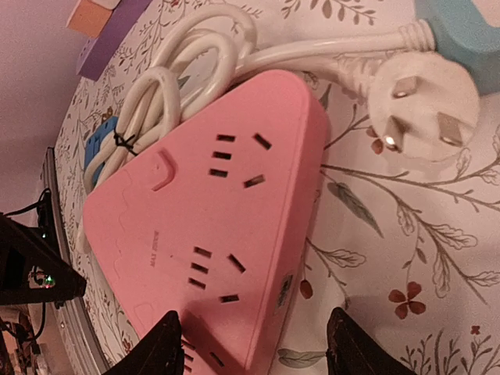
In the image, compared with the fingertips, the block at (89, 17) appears higher.
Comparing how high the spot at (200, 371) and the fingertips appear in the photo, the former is lower.
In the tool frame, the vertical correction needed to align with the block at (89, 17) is 166 millimetres up.
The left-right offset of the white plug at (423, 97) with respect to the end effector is 47 millimetres right.
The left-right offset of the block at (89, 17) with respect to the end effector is 179 millimetres left.
